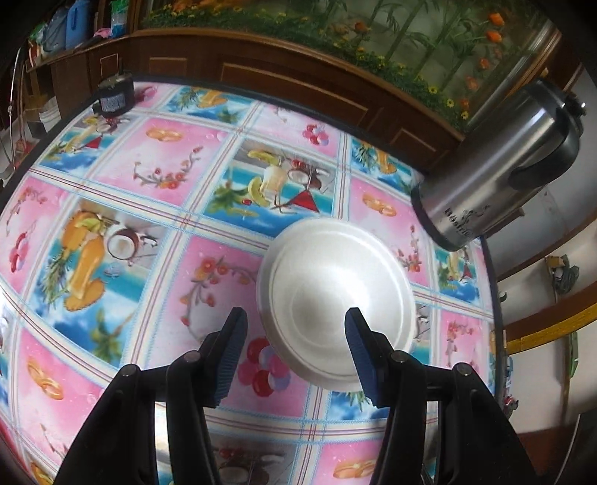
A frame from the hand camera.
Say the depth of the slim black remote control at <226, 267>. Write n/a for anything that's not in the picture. n/a
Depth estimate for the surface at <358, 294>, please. 188 millimetres
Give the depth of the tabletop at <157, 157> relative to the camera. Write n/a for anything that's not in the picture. 206 millimetres
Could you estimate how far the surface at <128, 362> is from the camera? 122 millimetres
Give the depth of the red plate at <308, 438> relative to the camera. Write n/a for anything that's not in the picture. n/a
